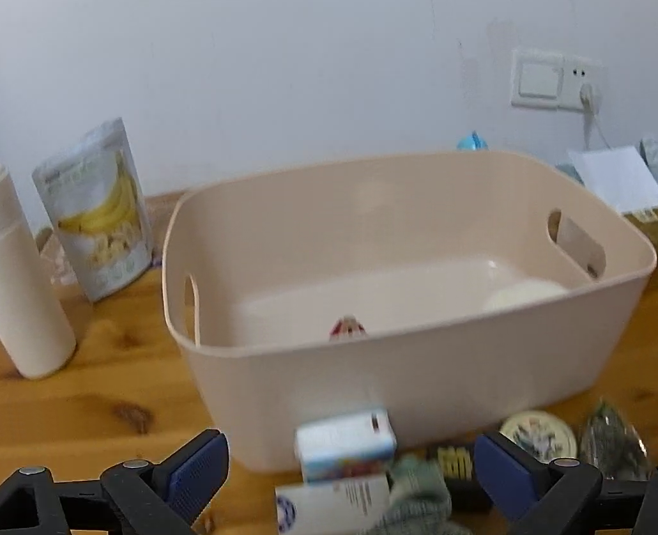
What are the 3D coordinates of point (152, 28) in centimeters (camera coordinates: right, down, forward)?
(-22.6, -31.1, 52.7)

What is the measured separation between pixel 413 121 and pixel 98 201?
1.438ft

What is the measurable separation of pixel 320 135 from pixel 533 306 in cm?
49.2

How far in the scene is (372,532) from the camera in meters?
0.171

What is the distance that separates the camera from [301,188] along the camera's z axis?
37.7 centimetres

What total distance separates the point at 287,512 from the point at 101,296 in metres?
0.324

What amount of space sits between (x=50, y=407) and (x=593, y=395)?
42.4 cm

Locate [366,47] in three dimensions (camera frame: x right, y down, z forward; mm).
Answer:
(47, -296, 591)

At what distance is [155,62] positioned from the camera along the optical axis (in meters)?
0.551

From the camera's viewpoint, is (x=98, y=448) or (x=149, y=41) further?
(x=149, y=41)

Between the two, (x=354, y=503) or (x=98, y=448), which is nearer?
(x=354, y=503)

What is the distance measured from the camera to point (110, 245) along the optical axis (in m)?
0.438

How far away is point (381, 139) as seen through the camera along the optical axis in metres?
0.665

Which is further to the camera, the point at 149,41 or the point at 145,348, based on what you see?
the point at 149,41

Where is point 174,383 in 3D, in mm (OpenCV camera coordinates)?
(-119, 86, 345)

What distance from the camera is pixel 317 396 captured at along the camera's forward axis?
0.715ft

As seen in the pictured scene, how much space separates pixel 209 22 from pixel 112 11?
129 millimetres

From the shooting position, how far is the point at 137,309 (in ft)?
1.402

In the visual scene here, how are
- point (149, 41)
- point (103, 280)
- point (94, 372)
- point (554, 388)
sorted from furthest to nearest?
point (149, 41), point (103, 280), point (94, 372), point (554, 388)

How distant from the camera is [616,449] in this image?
0.236m

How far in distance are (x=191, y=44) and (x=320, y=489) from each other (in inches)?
21.50

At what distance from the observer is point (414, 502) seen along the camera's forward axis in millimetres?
184

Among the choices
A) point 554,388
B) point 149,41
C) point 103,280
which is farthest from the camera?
point 149,41
